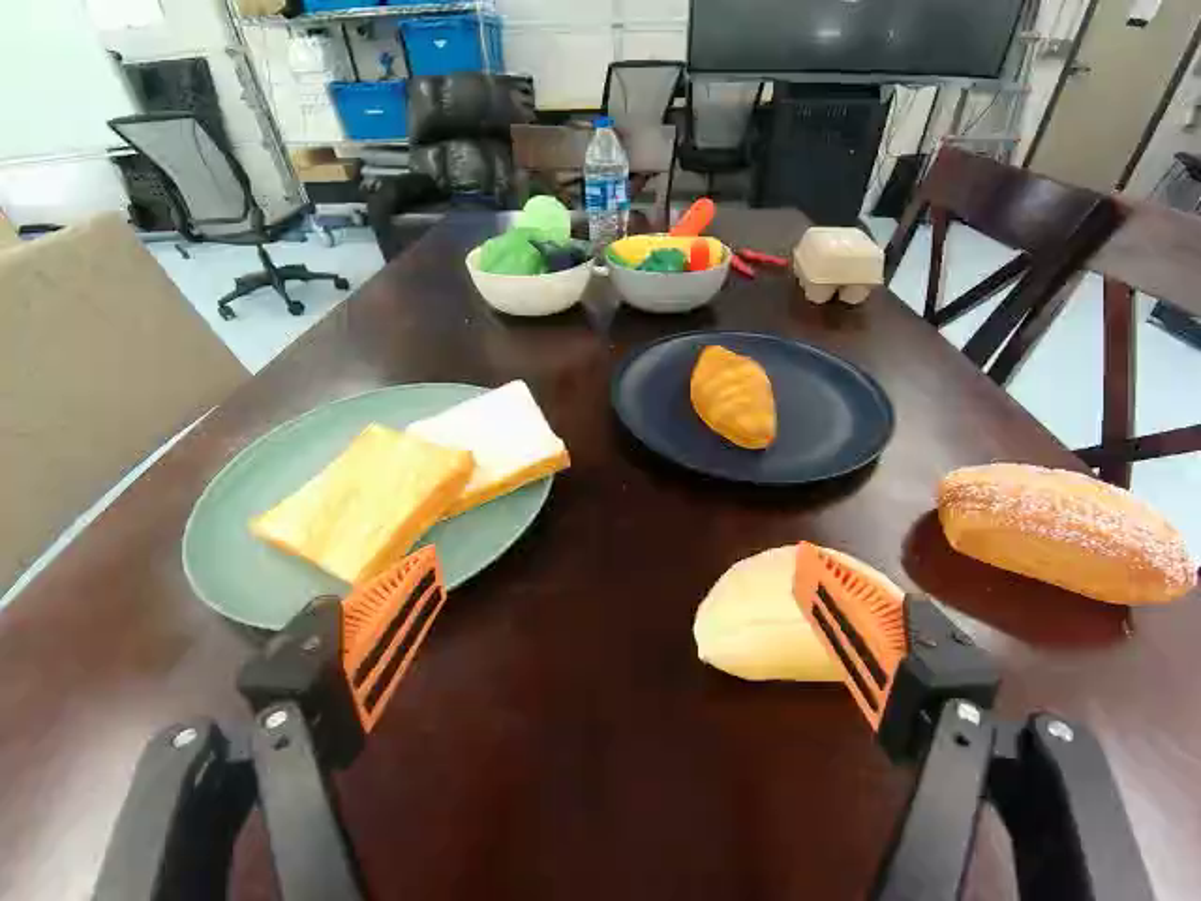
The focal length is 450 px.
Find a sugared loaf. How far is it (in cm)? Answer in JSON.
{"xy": [1061, 534], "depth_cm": 25.5}
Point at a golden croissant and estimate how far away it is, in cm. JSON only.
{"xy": [730, 398], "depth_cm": 38.0}
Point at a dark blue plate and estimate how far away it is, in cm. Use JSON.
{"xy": [862, 434], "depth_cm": 38.6}
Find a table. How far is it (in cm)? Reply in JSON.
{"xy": [584, 751], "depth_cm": 21.3}
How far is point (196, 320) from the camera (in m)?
0.641
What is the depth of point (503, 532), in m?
0.302
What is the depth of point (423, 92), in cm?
221.1
